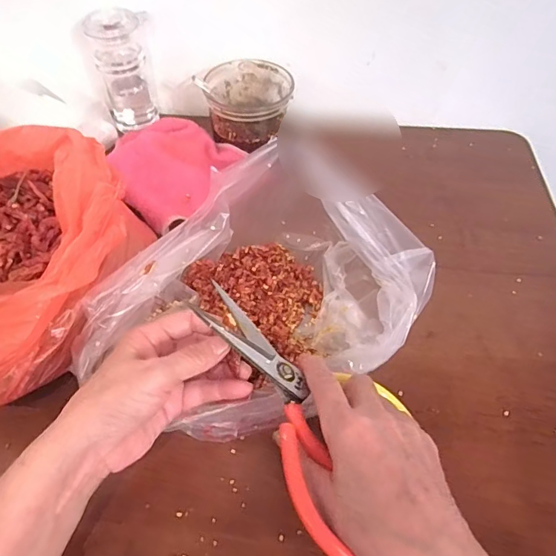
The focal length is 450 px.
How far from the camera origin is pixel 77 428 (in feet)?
0.864

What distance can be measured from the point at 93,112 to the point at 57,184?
0.752ft

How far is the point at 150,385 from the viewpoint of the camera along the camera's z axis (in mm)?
277

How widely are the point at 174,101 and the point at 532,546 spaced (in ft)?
1.984

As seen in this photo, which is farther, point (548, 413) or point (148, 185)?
point (148, 185)

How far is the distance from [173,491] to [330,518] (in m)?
0.135

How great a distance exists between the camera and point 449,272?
17.98 inches

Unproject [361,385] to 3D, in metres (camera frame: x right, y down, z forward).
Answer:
(0.058, 0.075, 0.314)

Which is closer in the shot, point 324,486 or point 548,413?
point 324,486

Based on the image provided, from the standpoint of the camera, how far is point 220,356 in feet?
1.035

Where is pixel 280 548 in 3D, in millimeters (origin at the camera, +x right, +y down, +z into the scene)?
(2, 186, 313)

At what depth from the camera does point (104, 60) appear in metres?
0.531

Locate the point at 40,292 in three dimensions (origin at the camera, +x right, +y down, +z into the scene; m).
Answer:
(-0.162, 0.010, 0.310)

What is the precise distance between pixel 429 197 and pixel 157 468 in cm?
40.4

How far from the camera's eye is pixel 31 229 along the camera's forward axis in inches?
15.71

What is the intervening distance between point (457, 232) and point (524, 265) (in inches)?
2.86

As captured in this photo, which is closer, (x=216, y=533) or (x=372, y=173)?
(x=216, y=533)

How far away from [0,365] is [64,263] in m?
0.081

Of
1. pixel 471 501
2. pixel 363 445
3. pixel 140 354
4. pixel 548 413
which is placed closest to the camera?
pixel 363 445

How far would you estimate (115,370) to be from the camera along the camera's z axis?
11.02 inches

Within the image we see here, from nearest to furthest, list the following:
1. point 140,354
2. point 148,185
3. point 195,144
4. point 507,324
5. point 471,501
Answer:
1. point 140,354
2. point 471,501
3. point 507,324
4. point 148,185
5. point 195,144

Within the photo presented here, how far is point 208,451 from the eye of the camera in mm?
352

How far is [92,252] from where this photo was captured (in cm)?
33.1
